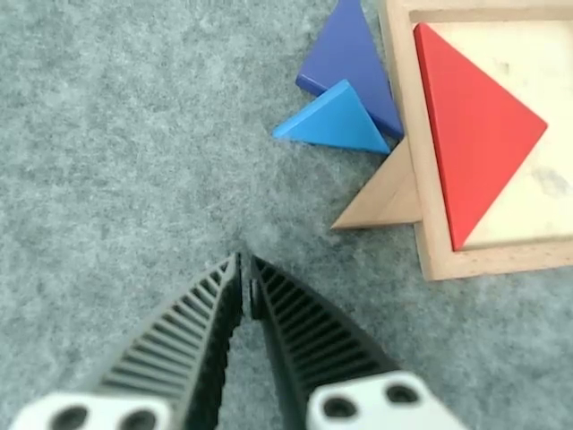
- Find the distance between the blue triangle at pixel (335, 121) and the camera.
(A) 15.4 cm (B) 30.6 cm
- A
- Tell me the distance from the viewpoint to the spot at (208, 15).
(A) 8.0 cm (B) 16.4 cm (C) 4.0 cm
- B
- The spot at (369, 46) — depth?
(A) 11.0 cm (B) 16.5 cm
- B
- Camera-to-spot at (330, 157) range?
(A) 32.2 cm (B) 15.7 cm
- B
